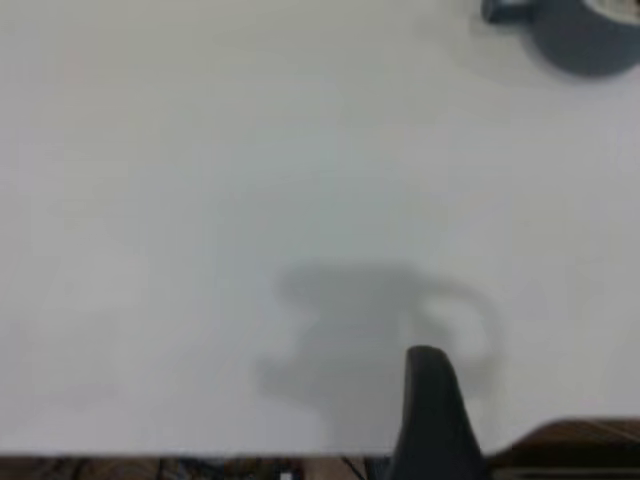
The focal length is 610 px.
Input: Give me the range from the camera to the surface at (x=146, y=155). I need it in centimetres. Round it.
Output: That's 46 cm.
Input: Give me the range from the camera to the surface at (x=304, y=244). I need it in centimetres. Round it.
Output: That's 44 cm.
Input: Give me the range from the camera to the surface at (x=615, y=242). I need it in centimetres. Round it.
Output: That's 42 cm.
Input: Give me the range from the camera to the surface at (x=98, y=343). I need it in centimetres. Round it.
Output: That's 45 cm.
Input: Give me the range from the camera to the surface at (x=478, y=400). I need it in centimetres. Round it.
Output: That's 42 cm.
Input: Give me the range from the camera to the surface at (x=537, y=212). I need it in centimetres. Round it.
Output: That's 43 cm.
